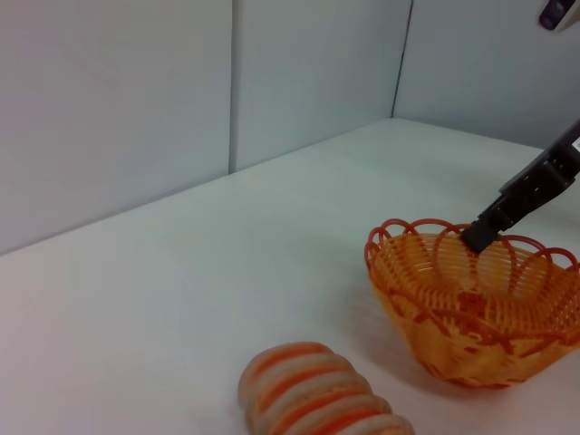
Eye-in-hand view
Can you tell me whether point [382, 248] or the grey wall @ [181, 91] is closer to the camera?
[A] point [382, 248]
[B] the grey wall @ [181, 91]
A
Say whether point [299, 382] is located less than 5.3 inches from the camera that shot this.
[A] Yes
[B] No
B
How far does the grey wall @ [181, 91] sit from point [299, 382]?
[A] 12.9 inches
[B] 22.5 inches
A
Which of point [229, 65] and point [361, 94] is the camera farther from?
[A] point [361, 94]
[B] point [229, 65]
A
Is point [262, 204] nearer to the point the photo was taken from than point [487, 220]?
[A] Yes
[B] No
B
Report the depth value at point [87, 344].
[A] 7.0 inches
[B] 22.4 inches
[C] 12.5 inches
C
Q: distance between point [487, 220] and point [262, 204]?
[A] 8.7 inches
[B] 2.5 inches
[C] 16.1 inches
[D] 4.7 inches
A
